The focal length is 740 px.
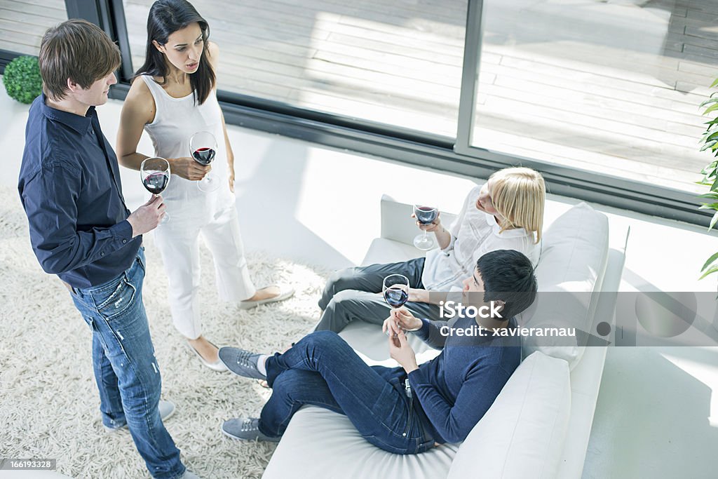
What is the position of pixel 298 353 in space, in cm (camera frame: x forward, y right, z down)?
(254, -21, 39)

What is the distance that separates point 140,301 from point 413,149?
2262 millimetres

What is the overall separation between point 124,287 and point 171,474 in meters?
0.75

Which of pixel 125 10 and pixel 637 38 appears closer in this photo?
pixel 637 38

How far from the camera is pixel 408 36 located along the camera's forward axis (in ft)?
13.0

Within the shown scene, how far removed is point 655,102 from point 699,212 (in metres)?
0.63

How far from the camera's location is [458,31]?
150 inches

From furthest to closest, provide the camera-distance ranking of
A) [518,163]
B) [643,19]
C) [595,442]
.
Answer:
[518,163]
[643,19]
[595,442]

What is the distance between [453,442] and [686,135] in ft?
7.64

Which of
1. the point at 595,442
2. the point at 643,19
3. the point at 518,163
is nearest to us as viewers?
the point at 595,442

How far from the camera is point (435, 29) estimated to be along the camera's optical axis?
3.86 meters

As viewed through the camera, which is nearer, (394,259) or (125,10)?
(394,259)

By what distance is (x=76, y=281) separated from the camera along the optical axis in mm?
2191

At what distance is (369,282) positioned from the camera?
9.69 feet

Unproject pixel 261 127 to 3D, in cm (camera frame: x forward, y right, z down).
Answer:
(457, -60, -69)

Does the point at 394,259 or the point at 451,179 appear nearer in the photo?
the point at 394,259

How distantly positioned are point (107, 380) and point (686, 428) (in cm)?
218

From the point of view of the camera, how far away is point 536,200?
2604 millimetres

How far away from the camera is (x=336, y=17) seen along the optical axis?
13.4 feet

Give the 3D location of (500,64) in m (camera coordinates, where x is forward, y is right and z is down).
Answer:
(3.88, 0.74, -0.92)

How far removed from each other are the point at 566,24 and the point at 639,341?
1.58m

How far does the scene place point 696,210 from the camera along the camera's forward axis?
12.6 ft

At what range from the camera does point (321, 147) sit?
4461mm
